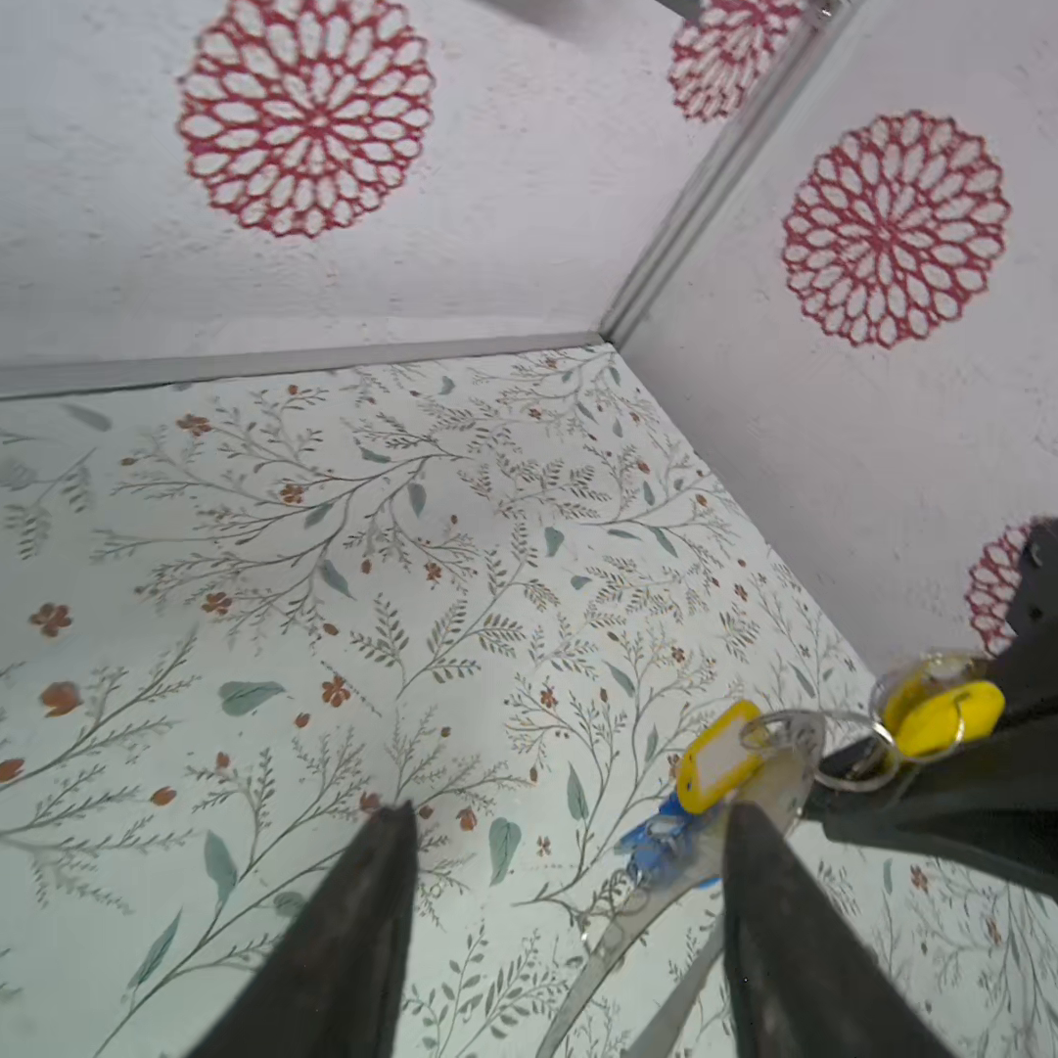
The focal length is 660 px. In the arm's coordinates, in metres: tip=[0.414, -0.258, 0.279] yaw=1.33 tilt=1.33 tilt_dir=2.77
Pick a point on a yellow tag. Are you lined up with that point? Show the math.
Yellow tag: at (964, 709)
Going straight down, the gripper lands: below the picture
Gap right in the picture ≈ 0.092 m
Gap up in the picture ≈ 0.036 m
Picture right, in the arm's axes = (cos(yaw), sin(yaw)) = (cos(1.33), sin(1.33)) = (0.238, 0.971)
Picture up, in the arm's axes = (-sin(yaw), cos(yaw)) = (-0.971, 0.238)
Move = gap right × picture right + gap up × picture up = 0.092 × (0.238, 0.971) + 0.036 × (-0.971, 0.238) = (-0.013, 0.098) m
Goal = tip + move = (0.414, -0.258) + (-0.013, 0.098) = (0.401, -0.160) m
Length of the move = √((-0.013)² + 0.098²) = 0.099 m
Lined up (within 0.02 m)? 0.099 ≥ 0.02, so no
